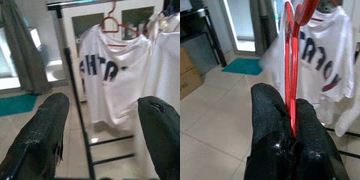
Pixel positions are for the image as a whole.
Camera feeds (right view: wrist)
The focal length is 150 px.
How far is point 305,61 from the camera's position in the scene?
0.657 m

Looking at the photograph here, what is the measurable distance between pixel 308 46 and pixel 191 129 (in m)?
1.116

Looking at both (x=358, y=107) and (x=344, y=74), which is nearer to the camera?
(x=344, y=74)

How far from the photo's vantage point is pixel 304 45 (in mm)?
627

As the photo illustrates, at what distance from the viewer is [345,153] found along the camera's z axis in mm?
865

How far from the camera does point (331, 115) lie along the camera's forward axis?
2.334ft

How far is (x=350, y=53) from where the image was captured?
0.450 metres

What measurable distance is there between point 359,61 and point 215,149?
99.9 centimetres

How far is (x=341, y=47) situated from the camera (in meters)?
0.450

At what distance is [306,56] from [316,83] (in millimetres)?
126

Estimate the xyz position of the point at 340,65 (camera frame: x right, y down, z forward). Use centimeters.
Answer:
(22.7, -7.9, 47.6)

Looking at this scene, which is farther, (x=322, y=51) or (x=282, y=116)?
(x=322, y=51)

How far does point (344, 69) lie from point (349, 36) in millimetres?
101

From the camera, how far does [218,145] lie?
106.6 centimetres

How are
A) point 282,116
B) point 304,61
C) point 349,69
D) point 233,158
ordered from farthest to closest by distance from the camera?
point 233,158, point 304,61, point 349,69, point 282,116

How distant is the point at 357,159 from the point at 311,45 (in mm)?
702

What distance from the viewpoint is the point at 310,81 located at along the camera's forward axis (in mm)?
674

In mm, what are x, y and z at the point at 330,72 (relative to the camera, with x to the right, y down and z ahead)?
(211, -61, 520)

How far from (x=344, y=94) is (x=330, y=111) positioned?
0.615 feet

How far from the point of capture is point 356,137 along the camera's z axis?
3.066 ft

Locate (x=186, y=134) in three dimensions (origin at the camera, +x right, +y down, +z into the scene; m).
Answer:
(-0.647, 0.345, 1.198)

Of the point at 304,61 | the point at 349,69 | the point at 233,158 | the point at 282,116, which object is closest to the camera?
the point at 282,116

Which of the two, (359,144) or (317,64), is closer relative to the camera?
(317,64)
